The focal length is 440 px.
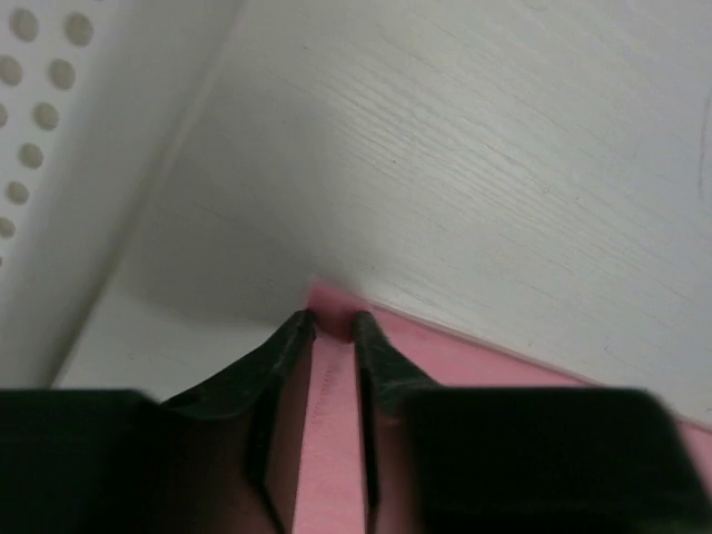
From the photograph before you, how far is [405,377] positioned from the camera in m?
0.092

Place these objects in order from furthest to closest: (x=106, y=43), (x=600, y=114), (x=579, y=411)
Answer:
(x=600, y=114) > (x=106, y=43) > (x=579, y=411)

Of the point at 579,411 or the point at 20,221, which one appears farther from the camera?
the point at 20,221

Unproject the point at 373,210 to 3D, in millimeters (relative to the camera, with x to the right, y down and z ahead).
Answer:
(8, -19, 139)

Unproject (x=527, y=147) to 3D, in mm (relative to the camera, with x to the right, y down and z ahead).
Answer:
(56, -39, 135)

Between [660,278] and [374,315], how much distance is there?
0.352ft

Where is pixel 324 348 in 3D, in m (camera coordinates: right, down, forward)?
(-0.008, 0.028, 0.157)

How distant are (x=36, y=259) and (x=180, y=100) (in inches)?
2.69

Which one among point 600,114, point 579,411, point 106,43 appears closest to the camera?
point 579,411

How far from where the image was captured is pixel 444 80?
12.5 centimetres

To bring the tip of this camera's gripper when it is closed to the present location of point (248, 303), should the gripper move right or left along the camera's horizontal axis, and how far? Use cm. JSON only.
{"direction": "left", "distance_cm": 2.8}

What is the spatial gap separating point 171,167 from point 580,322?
153mm

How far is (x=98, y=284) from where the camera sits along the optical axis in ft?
0.458

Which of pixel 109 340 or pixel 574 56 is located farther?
pixel 109 340

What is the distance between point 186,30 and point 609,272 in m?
0.157

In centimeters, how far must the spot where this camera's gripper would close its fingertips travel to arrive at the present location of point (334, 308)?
0.5

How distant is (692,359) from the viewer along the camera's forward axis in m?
0.178

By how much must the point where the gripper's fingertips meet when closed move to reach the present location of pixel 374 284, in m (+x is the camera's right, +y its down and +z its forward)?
(0.014, -0.012, 0.000)

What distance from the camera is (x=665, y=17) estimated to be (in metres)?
0.124

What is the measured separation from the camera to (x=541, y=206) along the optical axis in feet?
0.472

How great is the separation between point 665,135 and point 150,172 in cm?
16.0

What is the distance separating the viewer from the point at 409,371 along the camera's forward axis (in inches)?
3.84

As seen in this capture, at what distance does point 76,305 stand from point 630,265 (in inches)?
7.58

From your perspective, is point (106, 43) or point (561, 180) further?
point (561, 180)

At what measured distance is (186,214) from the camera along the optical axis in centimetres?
13.3

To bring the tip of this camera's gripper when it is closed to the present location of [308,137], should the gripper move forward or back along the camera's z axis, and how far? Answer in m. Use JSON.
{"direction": "back", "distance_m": 0.022}

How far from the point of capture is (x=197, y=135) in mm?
124
